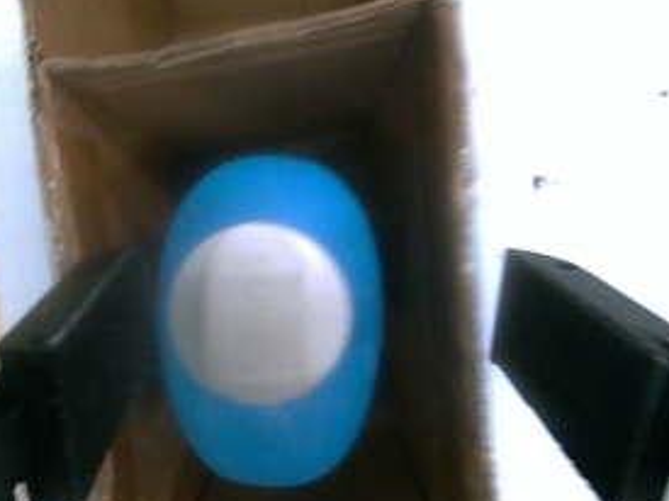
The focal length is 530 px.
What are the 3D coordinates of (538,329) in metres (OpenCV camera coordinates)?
(0.035, 0.014, 0.095)

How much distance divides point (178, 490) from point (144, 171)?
0.363ft

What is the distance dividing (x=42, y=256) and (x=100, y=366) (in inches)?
9.62

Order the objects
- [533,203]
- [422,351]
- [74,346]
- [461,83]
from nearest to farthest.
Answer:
[74,346] → [461,83] → [422,351] → [533,203]

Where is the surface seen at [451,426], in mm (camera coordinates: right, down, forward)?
(30, 47, 143)

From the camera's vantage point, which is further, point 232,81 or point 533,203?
point 533,203

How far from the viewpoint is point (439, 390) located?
0.501 feet

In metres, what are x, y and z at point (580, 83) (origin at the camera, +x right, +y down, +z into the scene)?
(0.123, -0.084, 0.286)

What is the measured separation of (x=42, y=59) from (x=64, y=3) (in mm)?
29

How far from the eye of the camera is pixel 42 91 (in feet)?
0.376

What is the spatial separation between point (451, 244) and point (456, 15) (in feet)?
0.166

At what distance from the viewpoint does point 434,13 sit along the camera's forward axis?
12.2cm

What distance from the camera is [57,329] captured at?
0.067 metres

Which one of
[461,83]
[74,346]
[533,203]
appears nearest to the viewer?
[74,346]

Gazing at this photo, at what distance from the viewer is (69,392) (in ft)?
0.220

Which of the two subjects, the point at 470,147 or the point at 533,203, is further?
the point at 533,203

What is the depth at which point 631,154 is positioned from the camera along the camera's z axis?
288 millimetres

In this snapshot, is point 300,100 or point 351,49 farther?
point 300,100

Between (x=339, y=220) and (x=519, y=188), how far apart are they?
196mm

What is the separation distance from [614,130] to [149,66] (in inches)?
9.77

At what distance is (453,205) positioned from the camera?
0.124 meters

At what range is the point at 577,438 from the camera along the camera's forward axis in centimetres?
8.6

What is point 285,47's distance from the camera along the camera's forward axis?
0.415ft
